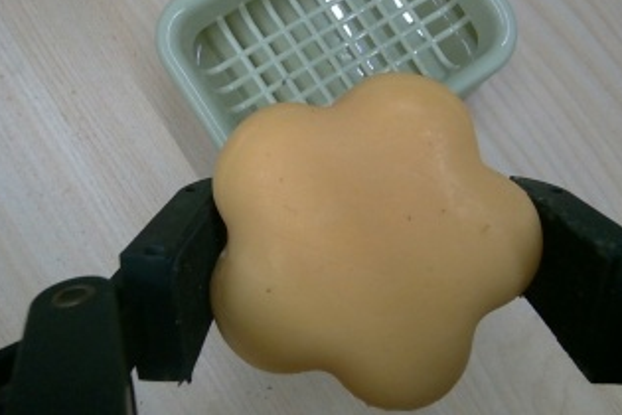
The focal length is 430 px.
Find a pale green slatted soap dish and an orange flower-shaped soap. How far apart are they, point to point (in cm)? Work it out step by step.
Pale green slatted soap dish: at (322, 14), depth ≈ 17.6 cm
Orange flower-shaped soap: at (384, 249), depth ≈ 7.2 cm
Gap across the image ≈ 8.0 cm
Depth gap = 17.6 - 7.2 = 10.4 cm
Distance = √(gap across the image² + depth gap²) = √(8.0² + 10.4²) = 13.1 cm
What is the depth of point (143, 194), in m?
0.173
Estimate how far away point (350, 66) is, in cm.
17.9
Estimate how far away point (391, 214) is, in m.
0.073
